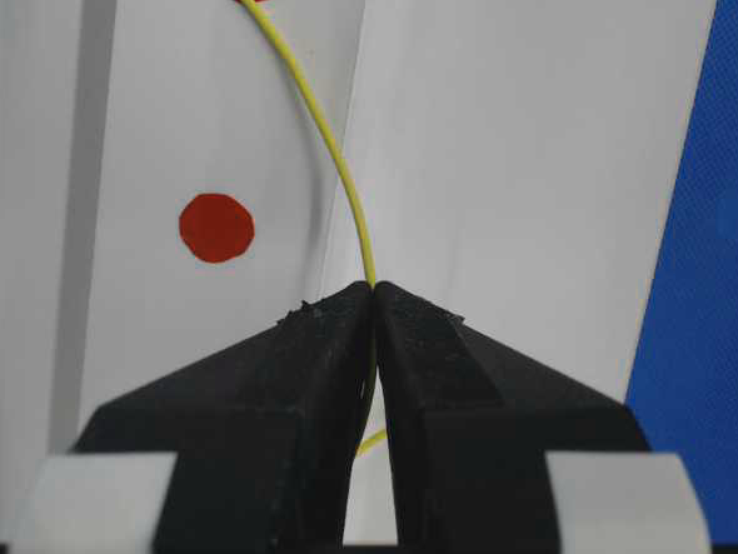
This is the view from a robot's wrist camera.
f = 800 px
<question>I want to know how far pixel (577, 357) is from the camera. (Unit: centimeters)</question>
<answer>21.3 cm</answer>
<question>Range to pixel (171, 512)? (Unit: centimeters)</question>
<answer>6.4 cm</answer>
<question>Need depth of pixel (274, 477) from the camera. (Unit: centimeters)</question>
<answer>6.7 cm</answer>
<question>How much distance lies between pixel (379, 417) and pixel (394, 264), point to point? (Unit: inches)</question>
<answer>1.7 in</answer>
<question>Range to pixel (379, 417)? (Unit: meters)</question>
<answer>0.214 m</answer>
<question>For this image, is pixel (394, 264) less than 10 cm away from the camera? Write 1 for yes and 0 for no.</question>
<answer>0</answer>
